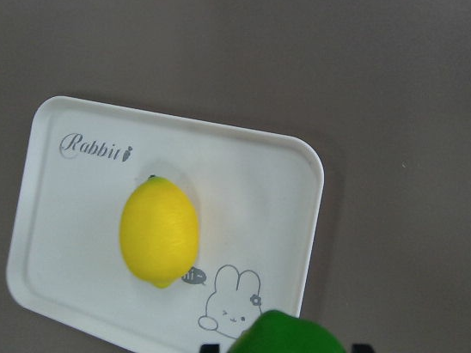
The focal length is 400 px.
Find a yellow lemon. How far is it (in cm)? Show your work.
Position in the image: (159, 222)
Edges: (159, 177), (159, 287)
Span in the image = 287 - 177 = 110 px
Physical span ≈ 9.4 cm
Distance from the camera = focal length · physical span / span in the image = 400 · 9.4 / 110 = 34.2 cm
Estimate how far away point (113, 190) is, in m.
0.392
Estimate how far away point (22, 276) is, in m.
0.419
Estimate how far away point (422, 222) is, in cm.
30.9
